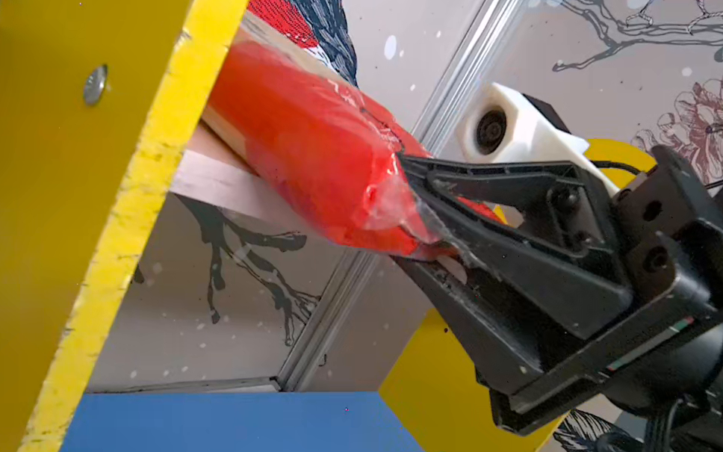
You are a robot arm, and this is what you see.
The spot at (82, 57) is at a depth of 161 millimetres.
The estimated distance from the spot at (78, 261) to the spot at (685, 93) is 657 millimetres.
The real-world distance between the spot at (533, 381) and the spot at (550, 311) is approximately 30 millimetres.
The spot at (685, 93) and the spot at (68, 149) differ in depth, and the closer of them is the spot at (68, 149).
